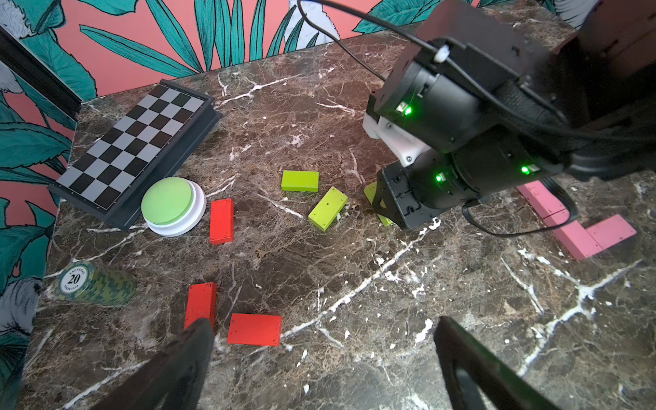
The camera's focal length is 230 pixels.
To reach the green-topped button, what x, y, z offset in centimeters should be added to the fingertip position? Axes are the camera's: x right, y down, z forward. (-22.1, -4.8, 23.2)
